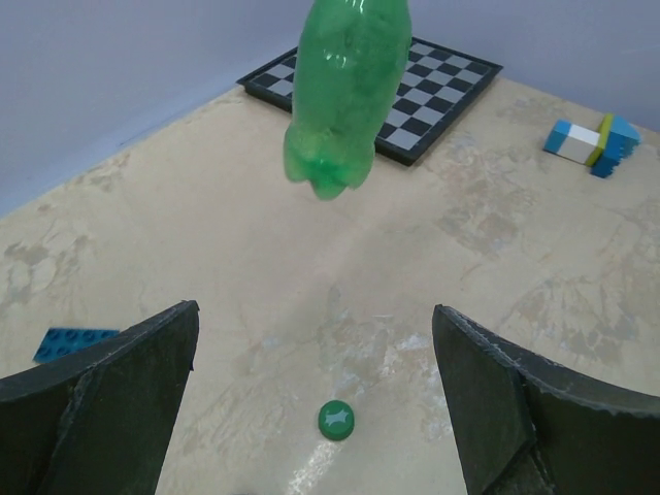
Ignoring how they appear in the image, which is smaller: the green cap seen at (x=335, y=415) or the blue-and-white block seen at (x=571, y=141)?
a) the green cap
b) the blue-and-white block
a
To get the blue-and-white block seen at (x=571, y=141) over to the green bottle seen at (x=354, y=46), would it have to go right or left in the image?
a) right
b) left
b
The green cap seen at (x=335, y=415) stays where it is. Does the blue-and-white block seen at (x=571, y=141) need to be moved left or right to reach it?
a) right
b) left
b
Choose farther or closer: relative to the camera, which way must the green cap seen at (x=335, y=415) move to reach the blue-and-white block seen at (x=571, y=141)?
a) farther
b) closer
a
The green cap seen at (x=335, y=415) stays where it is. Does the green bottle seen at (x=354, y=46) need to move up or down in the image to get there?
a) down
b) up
a
